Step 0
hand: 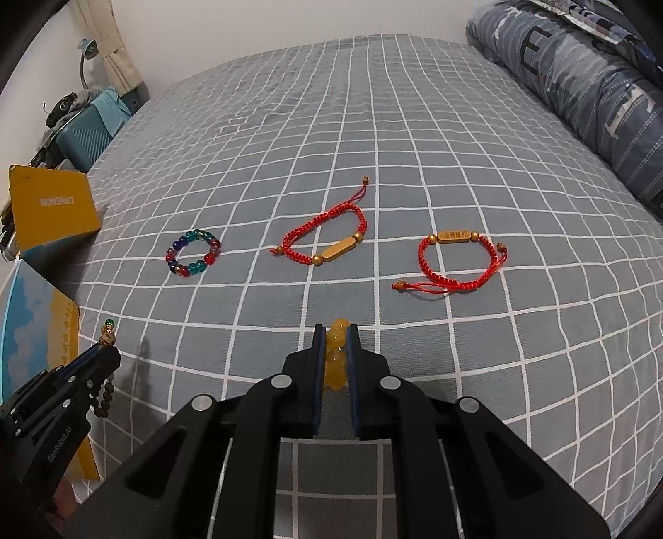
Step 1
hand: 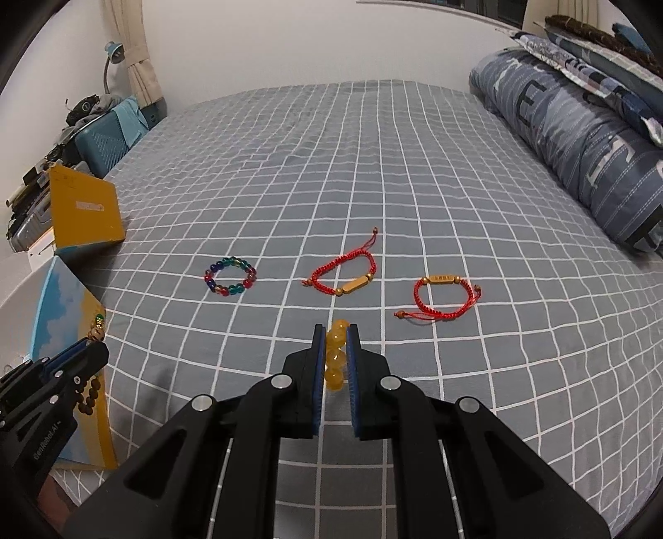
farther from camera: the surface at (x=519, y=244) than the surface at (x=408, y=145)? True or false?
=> false
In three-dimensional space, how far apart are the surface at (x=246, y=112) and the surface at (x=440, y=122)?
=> about 64.4 cm
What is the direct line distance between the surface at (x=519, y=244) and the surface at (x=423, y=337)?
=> about 21.7 cm
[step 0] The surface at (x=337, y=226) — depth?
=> about 21.7 cm
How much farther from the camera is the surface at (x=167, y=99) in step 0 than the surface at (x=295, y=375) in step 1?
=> 57.6 cm
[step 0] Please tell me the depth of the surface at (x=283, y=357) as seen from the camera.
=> about 15.5 cm
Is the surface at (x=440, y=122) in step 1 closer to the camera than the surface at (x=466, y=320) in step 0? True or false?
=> false
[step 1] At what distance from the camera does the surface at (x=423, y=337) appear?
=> about 22.0 cm
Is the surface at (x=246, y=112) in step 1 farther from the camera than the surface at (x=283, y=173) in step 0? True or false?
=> true
